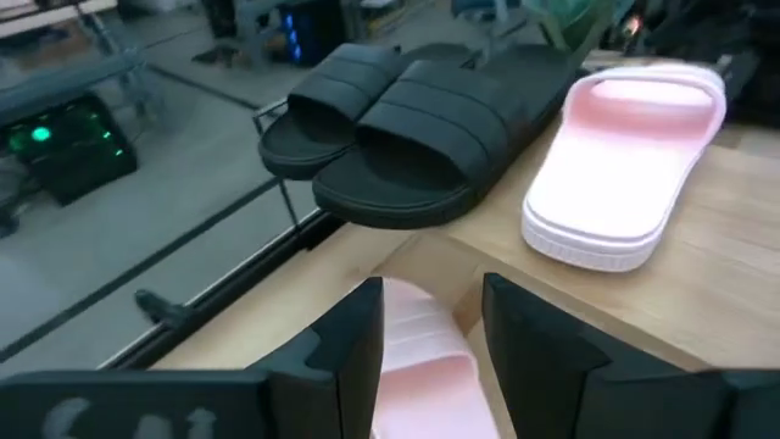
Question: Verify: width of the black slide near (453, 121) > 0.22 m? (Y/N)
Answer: N

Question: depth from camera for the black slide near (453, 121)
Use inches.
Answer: 10.6 in

